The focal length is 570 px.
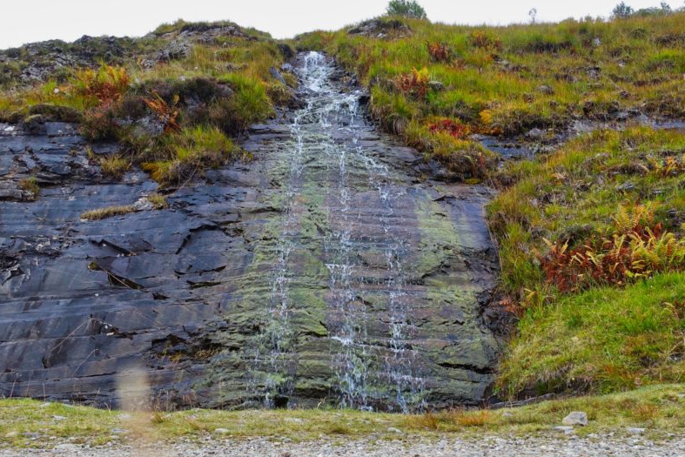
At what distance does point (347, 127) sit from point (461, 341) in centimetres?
761

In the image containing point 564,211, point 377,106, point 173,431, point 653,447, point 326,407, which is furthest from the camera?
point 377,106

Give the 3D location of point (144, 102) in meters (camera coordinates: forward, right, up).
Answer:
(13.96, -4.74, 3.04)

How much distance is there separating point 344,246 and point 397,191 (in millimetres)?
2243

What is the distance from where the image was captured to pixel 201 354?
28.2ft

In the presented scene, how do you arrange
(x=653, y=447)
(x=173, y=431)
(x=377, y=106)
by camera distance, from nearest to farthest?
(x=653, y=447) → (x=173, y=431) → (x=377, y=106)

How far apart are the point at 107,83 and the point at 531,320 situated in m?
11.6

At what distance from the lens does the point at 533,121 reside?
1471 cm

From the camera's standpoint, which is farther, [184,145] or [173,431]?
[184,145]

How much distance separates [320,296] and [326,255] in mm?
1050

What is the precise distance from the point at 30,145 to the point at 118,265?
4660 millimetres

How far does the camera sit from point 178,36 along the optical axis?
71.7 feet

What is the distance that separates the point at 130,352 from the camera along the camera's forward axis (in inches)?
340

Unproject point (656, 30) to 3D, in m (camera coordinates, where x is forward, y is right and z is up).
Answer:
(19.24, 10.85, 6.82)

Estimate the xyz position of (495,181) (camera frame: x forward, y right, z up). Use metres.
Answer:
(12.68, 3.43, 1.05)

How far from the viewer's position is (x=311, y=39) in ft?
77.6

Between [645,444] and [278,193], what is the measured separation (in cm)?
840

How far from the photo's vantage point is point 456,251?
34.9 feet

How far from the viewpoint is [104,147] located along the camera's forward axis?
1315 cm

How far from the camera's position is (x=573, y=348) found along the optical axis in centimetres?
795

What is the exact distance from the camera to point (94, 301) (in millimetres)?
9393

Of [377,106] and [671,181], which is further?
[377,106]

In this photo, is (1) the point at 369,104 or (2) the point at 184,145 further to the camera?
(1) the point at 369,104
